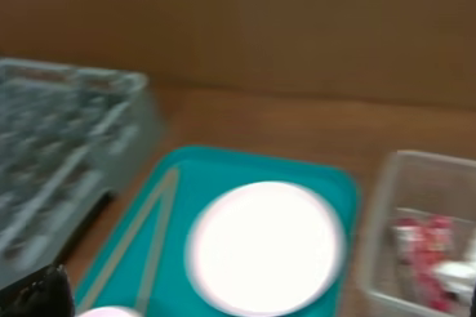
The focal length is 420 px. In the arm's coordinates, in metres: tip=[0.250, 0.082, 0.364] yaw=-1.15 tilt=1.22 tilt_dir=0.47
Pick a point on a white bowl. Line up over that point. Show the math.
White bowl: at (266, 240)
Going straight down, the gripper lands: below the image
Gap right in the image ~ -0.052 m
Gap up in the image ~ 0.238 m
Image right, in the arm's axes = (cos(yaw), sin(yaw)) = (cos(-1.15), sin(-1.15)) = (0.408, -0.913)
Image up, in the arm's axes = (-sin(yaw), cos(yaw)) = (0.913, 0.408)
Move = gap right * image right + gap up * image up = -0.052 * (0.408, -0.913) + 0.238 * (0.913, 0.408) = (0.196, 0.145) m
New position = tip + move = (0.250, 0.082) + (0.196, 0.145) = (0.446, 0.227) m
Distance to move = sqrt(0.196**2 + 0.145**2) = 0.244 m
Lined up before the move (within 0.02 m)? 0.244 >= 0.02, so no
